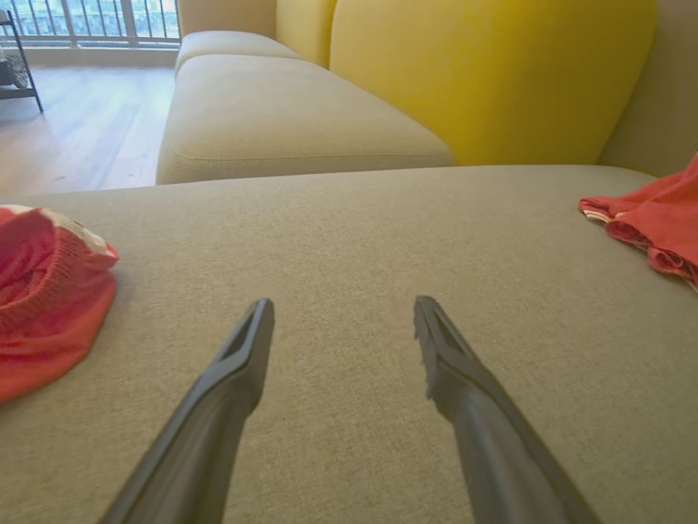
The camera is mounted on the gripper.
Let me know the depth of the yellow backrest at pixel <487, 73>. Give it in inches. 27.0 inches.
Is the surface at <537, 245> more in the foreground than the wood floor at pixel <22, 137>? Yes.
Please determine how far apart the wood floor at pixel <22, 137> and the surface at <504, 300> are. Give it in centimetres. 205.9 centimetres
